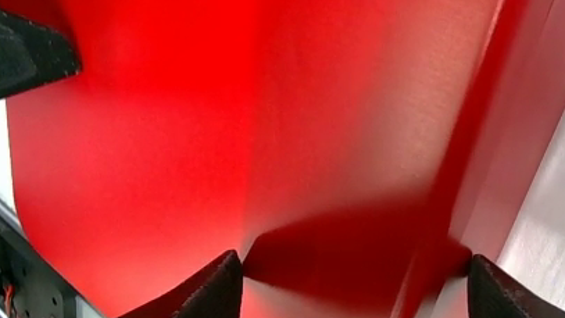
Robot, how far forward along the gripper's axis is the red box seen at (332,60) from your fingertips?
15 mm
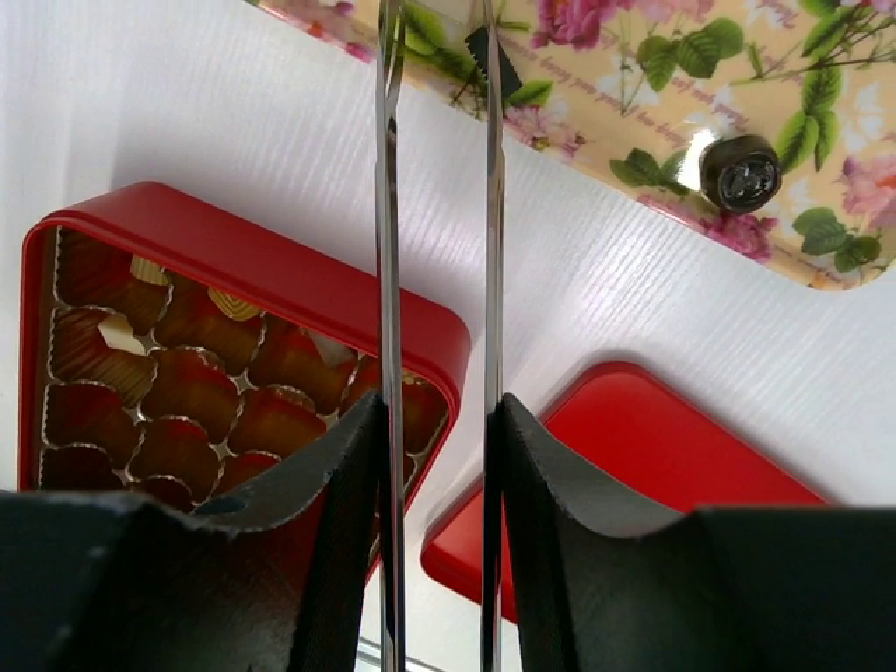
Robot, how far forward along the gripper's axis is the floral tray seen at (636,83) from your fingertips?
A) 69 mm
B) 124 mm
B
